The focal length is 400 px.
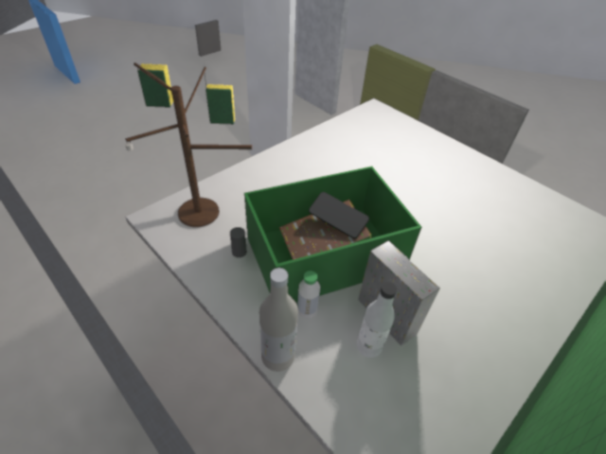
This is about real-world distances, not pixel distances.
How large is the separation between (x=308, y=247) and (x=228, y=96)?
46.6 cm

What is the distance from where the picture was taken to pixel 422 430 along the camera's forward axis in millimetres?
825

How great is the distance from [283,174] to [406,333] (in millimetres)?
699

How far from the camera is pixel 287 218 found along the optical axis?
46.13 inches

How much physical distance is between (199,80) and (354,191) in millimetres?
525

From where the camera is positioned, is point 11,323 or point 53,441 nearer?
point 53,441

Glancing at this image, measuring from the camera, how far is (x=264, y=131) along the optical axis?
2.48 meters

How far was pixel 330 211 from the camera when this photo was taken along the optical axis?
109.0cm

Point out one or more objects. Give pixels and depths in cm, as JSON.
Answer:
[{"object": "box", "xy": [408, 293], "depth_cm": 84.7}, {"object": "phone", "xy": [339, 215], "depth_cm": 108.4}, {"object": "bottle", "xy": [377, 322], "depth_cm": 83.0}, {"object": "cylinder", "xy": [238, 242], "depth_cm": 107.3}]

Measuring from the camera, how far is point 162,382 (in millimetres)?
1636

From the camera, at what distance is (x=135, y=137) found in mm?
948

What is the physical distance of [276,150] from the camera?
4.849ft

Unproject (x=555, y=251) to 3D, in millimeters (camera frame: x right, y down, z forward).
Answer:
(747, 71, 1196)

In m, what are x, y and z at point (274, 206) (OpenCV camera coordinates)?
(-0.080, -0.056, 1.119)

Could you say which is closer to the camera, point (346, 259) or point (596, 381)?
point (596, 381)

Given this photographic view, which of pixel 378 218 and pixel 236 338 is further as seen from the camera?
pixel 378 218

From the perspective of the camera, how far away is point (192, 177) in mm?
1116

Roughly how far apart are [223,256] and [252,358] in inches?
12.38
